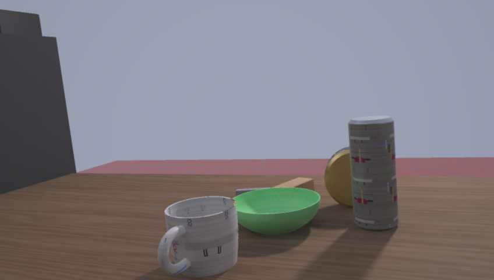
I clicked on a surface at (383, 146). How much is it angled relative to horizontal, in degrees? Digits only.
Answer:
90
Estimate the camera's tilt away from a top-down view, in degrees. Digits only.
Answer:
82
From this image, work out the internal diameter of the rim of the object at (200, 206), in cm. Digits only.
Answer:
7.2
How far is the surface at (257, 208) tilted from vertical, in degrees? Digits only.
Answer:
45
